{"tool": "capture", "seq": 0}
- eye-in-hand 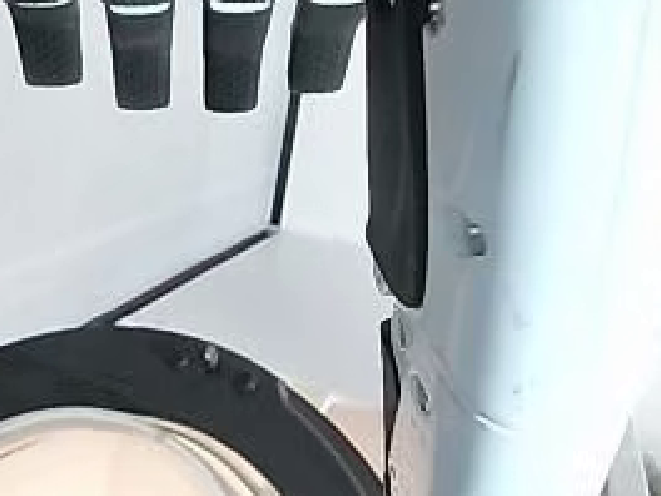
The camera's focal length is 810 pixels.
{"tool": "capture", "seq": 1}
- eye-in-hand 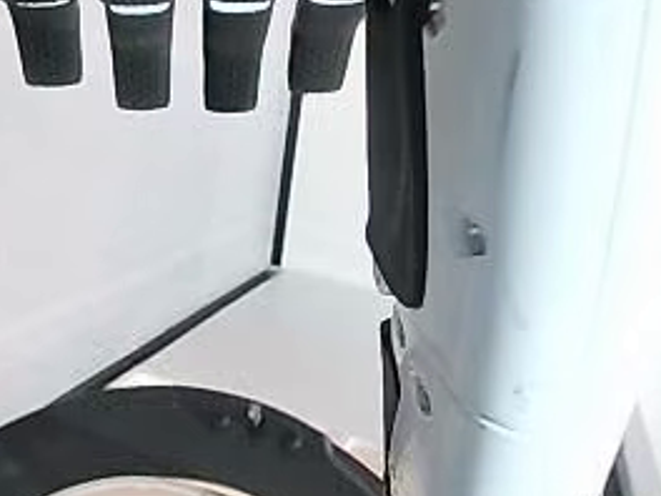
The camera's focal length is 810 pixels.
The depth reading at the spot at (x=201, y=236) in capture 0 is 151.3 cm.
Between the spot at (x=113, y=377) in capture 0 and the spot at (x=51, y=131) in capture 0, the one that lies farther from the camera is the spot at (x=51, y=131) in capture 0.
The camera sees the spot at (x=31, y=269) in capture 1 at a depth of 96.8 cm.
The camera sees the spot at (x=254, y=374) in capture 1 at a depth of 133.2 cm.
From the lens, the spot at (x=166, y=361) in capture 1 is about 129.3 cm away.
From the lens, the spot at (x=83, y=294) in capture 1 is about 110.4 cm away.
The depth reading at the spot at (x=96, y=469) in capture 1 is 54.9 cm.
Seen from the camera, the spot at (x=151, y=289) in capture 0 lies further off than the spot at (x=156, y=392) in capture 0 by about 81.9 cm.
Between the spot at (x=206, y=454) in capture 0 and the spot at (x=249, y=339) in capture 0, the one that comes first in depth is the spot at (x=206, y=454) in capture 0.
